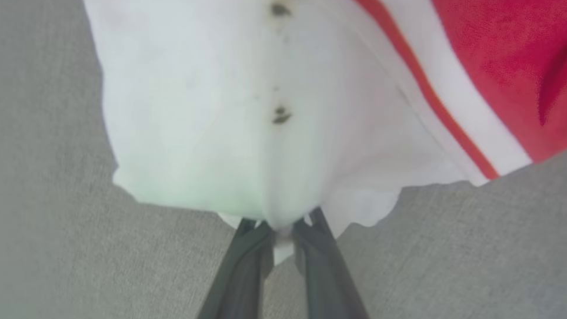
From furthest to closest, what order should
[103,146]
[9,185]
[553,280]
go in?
1. [9,185]
2. [103,146]
3. [553,280]

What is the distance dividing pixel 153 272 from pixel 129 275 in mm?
22

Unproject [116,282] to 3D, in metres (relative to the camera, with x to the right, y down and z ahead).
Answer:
(-0.123, 0.091, 0.212)

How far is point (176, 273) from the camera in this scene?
19.3 cm

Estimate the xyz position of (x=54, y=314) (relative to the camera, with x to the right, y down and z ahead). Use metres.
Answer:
(-0.202, 0.137, 0.249)

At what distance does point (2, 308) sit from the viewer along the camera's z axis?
287 mm

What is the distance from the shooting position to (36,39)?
0.198 metres

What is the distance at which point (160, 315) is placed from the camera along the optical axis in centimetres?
20.5

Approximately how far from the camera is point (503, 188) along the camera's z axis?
5.31 inches

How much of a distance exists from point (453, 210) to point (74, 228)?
0.254 metres

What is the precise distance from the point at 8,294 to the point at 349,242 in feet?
1.107

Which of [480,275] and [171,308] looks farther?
[171,308]

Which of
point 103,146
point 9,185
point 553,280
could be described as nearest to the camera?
point 553,280

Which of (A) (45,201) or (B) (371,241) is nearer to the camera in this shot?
(B) (371,241)

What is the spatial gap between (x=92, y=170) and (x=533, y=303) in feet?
0.932

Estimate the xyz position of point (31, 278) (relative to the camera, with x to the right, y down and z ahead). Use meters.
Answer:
(-0.223, 0.106, 0.251)

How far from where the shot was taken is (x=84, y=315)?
0.234m

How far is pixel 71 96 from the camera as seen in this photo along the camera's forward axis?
0.193 meters

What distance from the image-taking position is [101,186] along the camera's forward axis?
7.77 inches

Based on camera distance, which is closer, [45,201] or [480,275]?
[480,275]

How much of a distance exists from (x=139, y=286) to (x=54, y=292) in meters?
0.101

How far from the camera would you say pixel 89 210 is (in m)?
0.206
